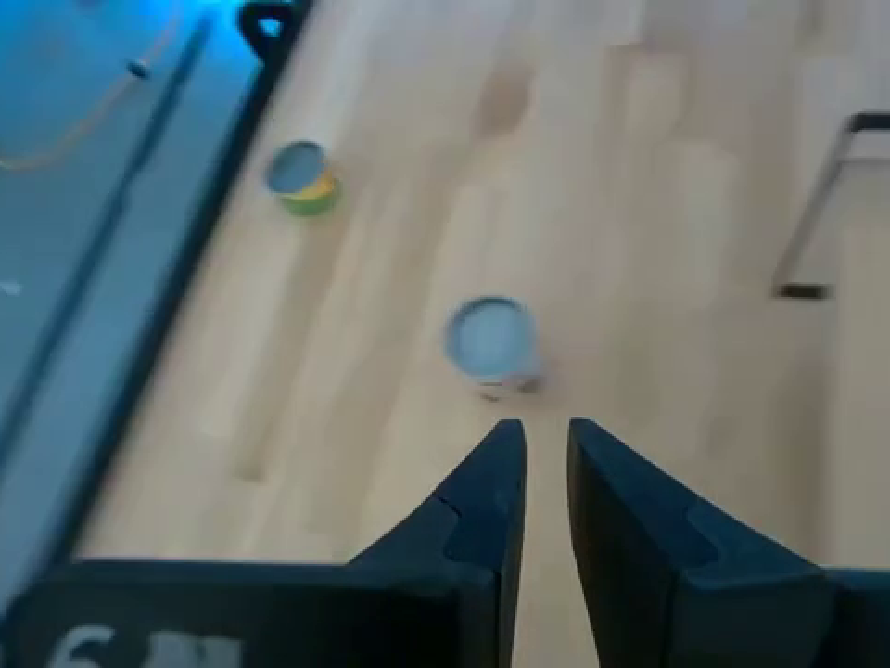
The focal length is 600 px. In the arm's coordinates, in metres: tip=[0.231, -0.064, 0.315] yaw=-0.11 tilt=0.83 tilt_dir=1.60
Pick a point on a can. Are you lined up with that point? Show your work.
Can: pixel (490, 340)
Going straight down, the gripper lands at: (573, 589)
Gap right in the picture ≈ -0.048 m
Gap up in the picture ≈ 0.161 m
Picture right, in the arm's axes = (cos(yaw), sin(yaw)) = (cos(-0.11), sin(-0.11)) = (0.994, -0.110)
Picture up, in the arm's axes = (-sin(yaw), cos(yaw)) = (0.110, 0.994)
Move = gap right × picture right + gap up × picture up = -0.048 × (0.994, -0.110) + 0.161 × (0.110, 0.994) = (-0.030, 0.165) m
Target = tip + move = (0.231, -0.064) + (-0.030, 0.165) = (0.201, 0.101) m
Length of the move = √((-0.030)² + 0.165²) = 0.168 m
Lined up (within 0.02 m)? 0.168 ≥ 0.02, so no
